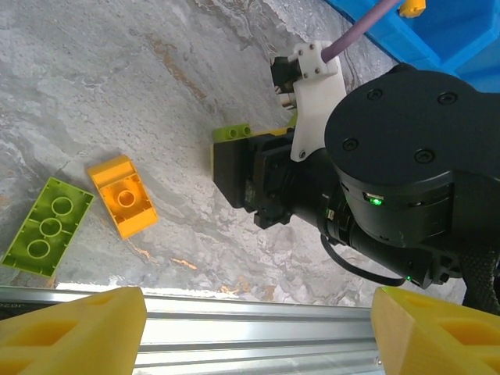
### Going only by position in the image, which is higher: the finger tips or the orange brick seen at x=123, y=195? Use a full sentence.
The orange brick seen at x=123, y=195 is higher in the image.

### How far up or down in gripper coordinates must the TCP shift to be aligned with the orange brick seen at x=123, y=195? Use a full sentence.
For the arm to point straight at the orange brick seen at x=123, y=195, its up/down shift in the gripper's own frame is 0.036 m down.

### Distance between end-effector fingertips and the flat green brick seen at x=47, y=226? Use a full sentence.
The gap between the jaw tips and the flat green brick seen at x=47, y=226 is about 0.187 m.

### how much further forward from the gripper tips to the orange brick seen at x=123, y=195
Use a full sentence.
The along-axis distance from the fingertips to the orange brick seen at x=123, y=195 works out to 0.142 m.

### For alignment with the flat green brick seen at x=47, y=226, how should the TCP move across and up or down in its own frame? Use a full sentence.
The in-plane displacement from the gripper axis to the flat green brick seen at x=47, y=226 amounts to 0.146 m to the left and 0.044 m down.

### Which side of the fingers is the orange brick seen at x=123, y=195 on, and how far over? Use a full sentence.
Relative to the jaws, the side-to-side position of the orange brick seen at x=123, y=195 is 0.104 m to the left.

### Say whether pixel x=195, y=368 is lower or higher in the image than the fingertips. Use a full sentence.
In the image, pixel x=195, y=368 appears lower than the fingertips.

